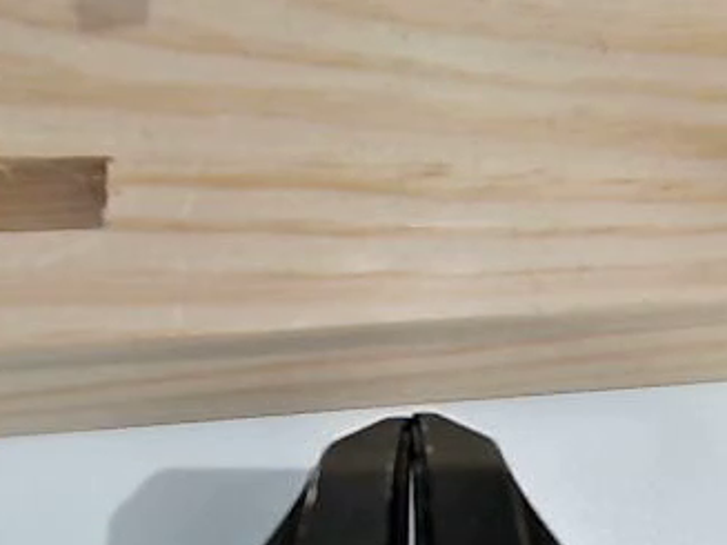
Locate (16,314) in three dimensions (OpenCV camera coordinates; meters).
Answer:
(-0.050, 0.007, 0.101)

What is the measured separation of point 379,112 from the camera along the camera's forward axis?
0.124m

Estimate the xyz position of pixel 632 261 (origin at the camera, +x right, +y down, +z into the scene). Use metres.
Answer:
(0.043, -0.002, 0.108)

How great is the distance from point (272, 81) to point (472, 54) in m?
0.037

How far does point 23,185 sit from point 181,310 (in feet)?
0.129

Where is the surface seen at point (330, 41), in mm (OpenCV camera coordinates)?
(-6, -41, 132)

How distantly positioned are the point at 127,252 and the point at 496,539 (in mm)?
71

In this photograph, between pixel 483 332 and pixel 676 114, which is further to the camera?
pixel 676 114

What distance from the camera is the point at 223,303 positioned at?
4.03 inches

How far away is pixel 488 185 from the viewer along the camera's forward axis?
0.116 m

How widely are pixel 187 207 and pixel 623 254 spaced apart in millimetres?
70

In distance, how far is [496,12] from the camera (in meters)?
0.138

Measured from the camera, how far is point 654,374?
0.122 m

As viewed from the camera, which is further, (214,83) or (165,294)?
(214,83)

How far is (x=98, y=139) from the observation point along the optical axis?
119 millimetres

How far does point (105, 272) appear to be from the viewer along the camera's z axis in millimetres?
105

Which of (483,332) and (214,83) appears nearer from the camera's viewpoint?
(483,332)

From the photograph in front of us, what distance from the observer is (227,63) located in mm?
129

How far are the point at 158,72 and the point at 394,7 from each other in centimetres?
4.5

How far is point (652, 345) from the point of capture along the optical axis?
114 mm

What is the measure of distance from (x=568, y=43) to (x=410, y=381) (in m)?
0.071
